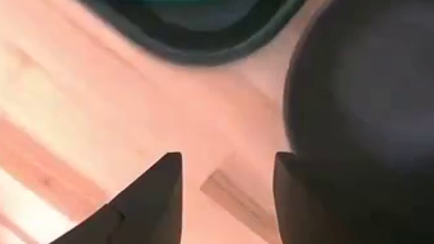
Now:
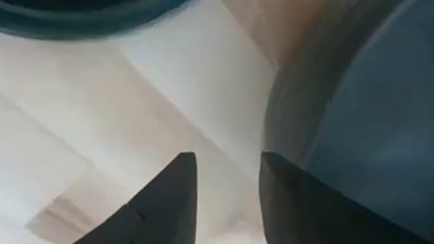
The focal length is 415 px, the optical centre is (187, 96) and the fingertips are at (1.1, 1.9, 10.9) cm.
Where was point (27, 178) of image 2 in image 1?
[197, 154]
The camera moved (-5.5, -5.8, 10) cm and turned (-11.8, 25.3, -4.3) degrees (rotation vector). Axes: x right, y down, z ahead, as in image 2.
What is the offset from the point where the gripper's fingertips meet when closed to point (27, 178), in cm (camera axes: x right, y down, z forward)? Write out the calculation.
Match in image 1: (197, 154)
Lens distortion: small
Corrected for the turn = (197, 154) rotated by (11.8, -25.3, 4.3) degrees = (2, 61)
Disparity in y = 61 - 178 = -117 px
Pixels from centre = 61 - 96 = -35 px
Depth = (focal length * move down - pixels from centre * move ahead) / disparity = (415 * (-5.8) - (-35) * 10) / (-117) = (-2407 - (-350)) / (-117) = -2057 / (-117) = 17.6 cm
Right of the camera = (x - centre x) * depth / focal length = (27 - 187) * 17.6 / 415 = -6.8 cm
Down from the camera = (y - centre y) * depth / focal length = (178 - 96) * 17.6 / 415 = 3.5 cm
Offset = (right, down, depth) - fingertips = (-6.8, 3.5, 17.6) - (1.1, 1.9, 10.9) = (-7.9, 1.6, 6.7) cm
Between the fingers? no
